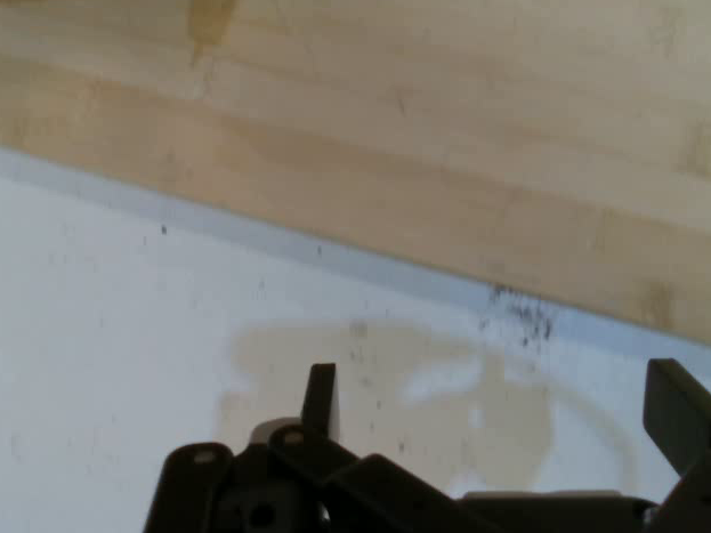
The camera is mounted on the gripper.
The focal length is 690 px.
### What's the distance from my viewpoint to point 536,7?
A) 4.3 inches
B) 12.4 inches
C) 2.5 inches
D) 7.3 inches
B)

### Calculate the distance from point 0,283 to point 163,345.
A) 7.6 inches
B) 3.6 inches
B)

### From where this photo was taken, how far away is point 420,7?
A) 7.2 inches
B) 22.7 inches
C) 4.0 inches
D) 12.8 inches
D)

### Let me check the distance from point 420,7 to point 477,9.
1.0 inches

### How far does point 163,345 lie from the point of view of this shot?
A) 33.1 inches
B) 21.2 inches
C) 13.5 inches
C)

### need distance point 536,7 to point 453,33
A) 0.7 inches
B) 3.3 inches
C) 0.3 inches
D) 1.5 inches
D)

